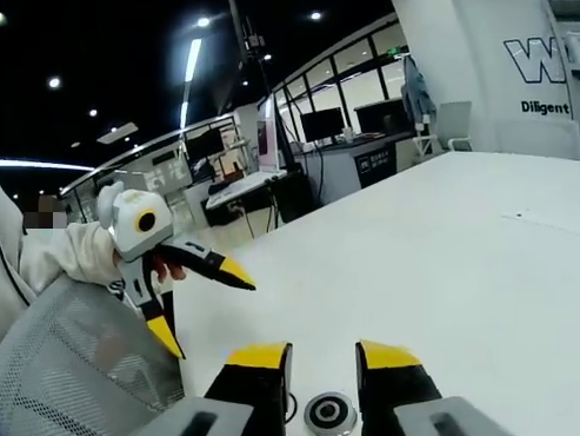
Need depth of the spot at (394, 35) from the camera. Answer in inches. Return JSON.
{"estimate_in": 97.6}
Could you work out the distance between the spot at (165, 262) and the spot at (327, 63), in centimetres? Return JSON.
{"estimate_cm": 442.8}
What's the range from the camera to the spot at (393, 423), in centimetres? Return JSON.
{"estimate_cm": 4.5}
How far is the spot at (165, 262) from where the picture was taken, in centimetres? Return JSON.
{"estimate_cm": 29.5}
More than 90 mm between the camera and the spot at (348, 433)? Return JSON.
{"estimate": true}
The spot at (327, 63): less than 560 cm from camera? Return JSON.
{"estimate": true}
